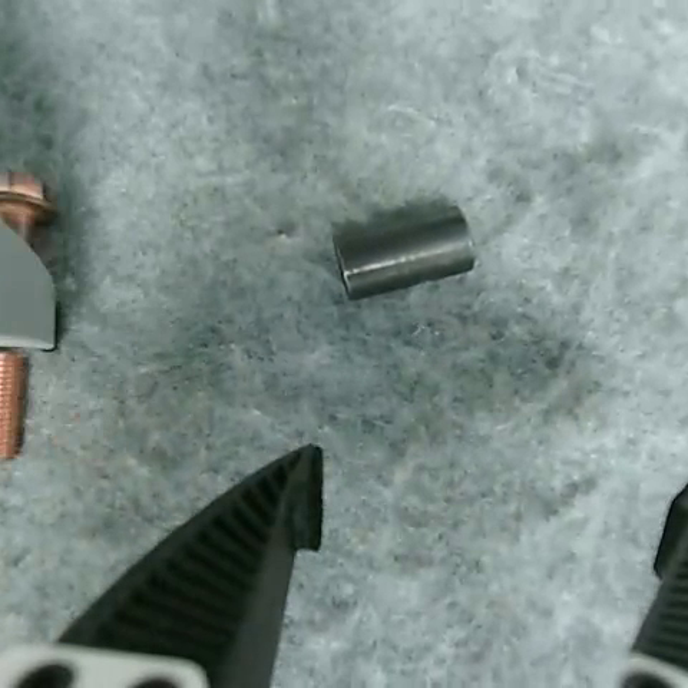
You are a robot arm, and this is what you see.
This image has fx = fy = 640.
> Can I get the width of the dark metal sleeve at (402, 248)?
~34mm
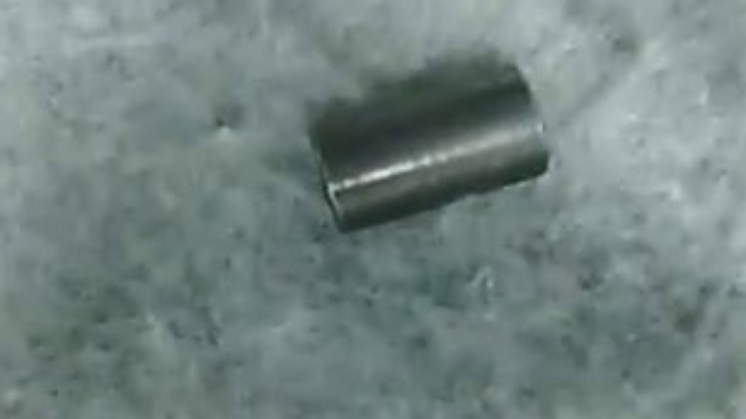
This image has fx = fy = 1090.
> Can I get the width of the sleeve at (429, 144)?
~33mm
